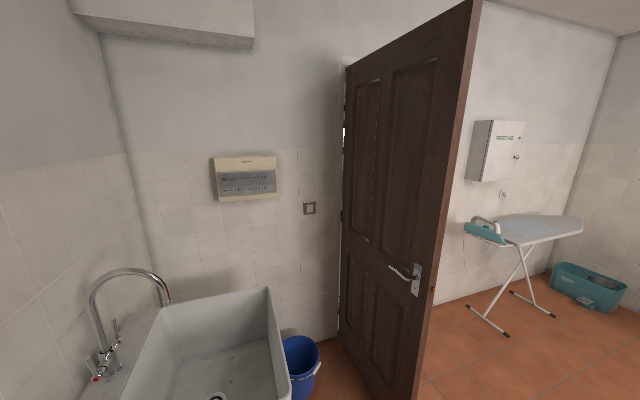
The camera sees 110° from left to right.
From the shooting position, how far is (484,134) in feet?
5.593

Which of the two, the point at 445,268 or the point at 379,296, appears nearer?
the point at 379,296

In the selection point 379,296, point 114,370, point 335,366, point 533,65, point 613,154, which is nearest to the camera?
point 114,370

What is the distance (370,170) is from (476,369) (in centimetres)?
164.9

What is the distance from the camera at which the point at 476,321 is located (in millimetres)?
2030

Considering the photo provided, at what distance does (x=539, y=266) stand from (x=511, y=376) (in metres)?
1.760

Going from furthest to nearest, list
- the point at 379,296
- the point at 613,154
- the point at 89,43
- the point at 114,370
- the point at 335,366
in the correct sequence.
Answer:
the point at 613,154 → the point at 335,366 → the point at 379,296 → the point at 89,43 → the point at 114,370

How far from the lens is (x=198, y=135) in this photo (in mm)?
1177

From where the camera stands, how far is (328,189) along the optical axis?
150.5 cm

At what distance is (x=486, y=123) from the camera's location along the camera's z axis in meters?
1.684

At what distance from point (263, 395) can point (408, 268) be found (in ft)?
2.703

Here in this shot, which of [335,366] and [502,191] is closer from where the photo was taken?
[335,366]

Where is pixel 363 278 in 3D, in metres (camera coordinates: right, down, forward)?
(0.272, 0.492, 1.421)

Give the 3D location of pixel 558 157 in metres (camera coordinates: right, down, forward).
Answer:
(2.374, -0.423, 2.258)

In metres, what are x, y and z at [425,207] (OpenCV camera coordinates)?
(0.415, 0.030, 0.892)

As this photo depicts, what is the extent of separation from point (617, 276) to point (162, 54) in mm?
4076

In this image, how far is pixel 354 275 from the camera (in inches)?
59.98

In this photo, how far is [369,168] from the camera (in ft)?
4.052

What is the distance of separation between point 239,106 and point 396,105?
79.5 centimetres

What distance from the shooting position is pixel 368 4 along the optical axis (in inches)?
50.67

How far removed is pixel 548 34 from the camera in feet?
5.889

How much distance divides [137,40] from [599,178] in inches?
151.76

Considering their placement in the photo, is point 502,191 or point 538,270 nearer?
point 502,191
